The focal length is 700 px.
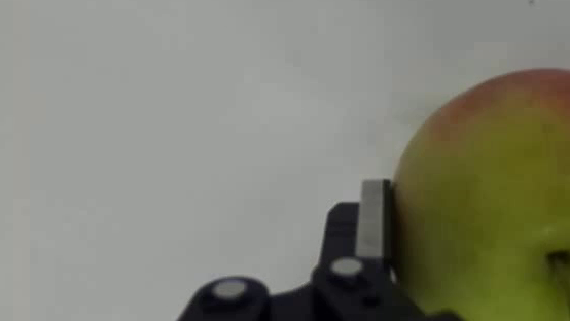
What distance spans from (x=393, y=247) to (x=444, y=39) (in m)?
0.062

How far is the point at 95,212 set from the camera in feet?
0.678

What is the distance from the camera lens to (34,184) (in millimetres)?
206

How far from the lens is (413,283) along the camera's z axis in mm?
145

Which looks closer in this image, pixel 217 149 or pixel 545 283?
pixel 545 283

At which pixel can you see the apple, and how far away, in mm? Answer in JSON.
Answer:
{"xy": [541, 175], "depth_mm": 129}

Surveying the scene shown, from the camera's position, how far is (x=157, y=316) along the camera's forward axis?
0.214m

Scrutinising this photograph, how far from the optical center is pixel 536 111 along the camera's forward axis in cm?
13.5

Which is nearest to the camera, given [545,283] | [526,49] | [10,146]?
[545,283]

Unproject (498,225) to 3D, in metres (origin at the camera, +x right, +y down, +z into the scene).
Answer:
(0.041, 0.013, 0.131)

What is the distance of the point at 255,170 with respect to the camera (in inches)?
7.82

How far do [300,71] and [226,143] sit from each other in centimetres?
2.9

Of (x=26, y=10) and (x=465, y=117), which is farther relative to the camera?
(x=26, y=10)

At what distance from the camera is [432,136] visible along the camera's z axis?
5.83 inches

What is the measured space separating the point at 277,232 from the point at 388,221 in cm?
6.1

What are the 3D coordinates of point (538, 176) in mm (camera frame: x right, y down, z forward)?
(48, 3, 129)

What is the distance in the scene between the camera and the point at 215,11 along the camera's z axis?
0.615 ft

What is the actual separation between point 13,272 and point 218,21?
93mm
